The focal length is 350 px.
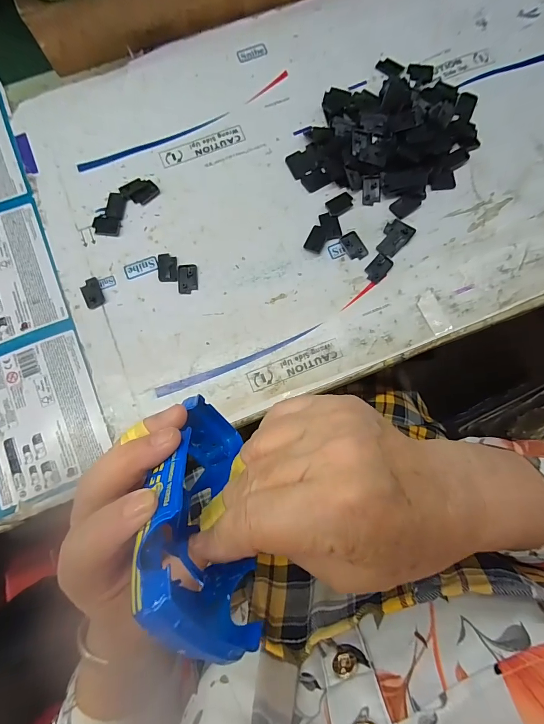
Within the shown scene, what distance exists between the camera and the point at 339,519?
11.9 cm

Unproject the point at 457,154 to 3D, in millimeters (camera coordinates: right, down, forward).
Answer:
(190, -213, 361)

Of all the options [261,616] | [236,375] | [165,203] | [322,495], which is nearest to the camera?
[322,495]

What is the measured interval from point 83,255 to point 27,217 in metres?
0.077

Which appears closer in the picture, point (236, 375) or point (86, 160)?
point (236, 375)

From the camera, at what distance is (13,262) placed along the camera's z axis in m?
0.353

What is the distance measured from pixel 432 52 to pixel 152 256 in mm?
377

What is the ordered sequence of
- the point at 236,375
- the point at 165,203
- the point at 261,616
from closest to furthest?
the point at 261,616
the point at 236,375
the point at 165,203

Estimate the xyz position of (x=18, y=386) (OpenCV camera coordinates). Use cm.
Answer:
(-23.6, 2.3, 32.9)

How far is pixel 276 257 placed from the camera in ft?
1.152

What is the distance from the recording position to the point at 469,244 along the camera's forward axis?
34.8cm

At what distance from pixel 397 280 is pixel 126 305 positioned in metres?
0.266

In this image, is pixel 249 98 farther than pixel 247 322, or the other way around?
pixel 249 98

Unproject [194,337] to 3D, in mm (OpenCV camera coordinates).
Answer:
(-74, -23, 337)

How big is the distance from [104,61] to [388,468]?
512mm

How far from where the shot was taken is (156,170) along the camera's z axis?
1.215ft

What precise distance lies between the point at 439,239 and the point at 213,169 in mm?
242

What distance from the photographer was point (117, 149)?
377 millimetres

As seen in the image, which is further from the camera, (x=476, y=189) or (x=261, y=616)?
(x=476, y=189)

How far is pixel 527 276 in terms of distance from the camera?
341mm

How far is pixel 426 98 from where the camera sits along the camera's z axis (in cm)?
36.2

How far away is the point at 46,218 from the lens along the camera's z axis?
364mm

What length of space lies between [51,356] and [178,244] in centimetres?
16.2
